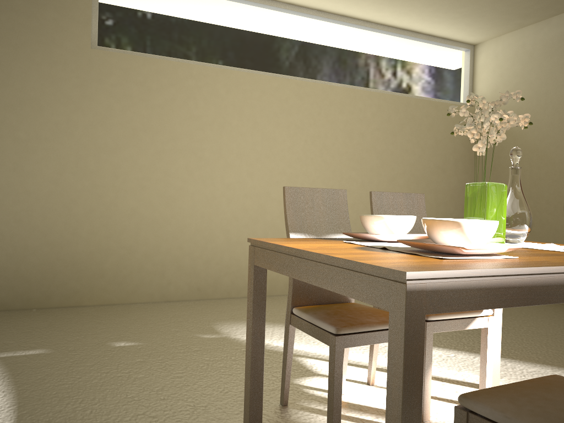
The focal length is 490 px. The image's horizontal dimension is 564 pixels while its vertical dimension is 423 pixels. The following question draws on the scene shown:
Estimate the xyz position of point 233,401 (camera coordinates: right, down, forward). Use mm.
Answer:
(-228, 892, 2289)

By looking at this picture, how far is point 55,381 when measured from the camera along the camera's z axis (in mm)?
2471

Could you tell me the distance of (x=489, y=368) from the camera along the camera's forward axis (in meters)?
2.29

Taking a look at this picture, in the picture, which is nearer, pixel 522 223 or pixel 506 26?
pixel 522 223

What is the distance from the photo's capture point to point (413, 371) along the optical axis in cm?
112

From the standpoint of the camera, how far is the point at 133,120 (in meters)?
4.32

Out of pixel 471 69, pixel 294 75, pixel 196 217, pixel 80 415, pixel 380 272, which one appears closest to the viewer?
pixel 380 272

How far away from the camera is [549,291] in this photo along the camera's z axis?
1309 millimetres

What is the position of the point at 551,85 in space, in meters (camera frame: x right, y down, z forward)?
(2.84, -1.33, 5.15)

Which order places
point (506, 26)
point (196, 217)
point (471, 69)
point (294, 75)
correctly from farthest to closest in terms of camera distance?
point (471, 69), point (506, 26), point (294, 75), point (196, 217)

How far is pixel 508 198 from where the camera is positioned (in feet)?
7.07

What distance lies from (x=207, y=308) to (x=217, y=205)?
99cm

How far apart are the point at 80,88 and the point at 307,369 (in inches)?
118

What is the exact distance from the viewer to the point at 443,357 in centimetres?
309

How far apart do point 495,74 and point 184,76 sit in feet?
12.1

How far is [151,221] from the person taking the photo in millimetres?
4407

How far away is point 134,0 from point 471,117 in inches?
141

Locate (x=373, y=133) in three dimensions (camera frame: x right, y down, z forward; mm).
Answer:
(1013, -861, 5394)

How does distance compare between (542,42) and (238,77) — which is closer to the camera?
(238,77)

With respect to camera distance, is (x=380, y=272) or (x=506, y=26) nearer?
(x=380, y=272)

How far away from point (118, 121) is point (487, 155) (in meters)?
4.23

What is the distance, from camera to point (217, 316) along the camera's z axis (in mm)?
3989

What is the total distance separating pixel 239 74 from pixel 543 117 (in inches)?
128
